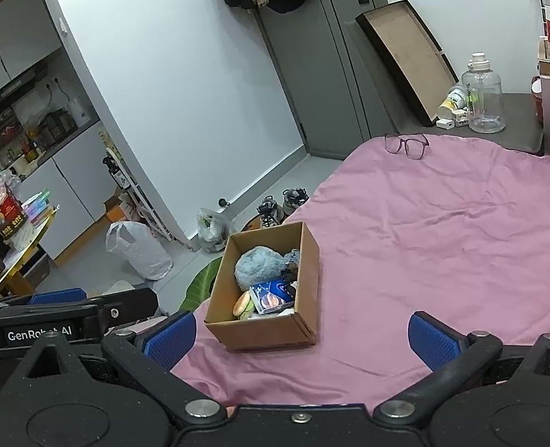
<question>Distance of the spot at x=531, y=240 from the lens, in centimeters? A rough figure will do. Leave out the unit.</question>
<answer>43</answer>
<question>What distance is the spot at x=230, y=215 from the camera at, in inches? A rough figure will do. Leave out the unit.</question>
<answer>68</answer>
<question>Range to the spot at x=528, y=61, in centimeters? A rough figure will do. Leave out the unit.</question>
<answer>79</answer>
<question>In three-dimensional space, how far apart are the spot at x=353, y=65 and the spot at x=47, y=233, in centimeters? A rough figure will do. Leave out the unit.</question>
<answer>238</answer>
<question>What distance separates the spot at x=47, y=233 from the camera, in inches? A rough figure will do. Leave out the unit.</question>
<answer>84</answer>
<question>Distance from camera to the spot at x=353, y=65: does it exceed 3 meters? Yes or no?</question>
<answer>no</answer>
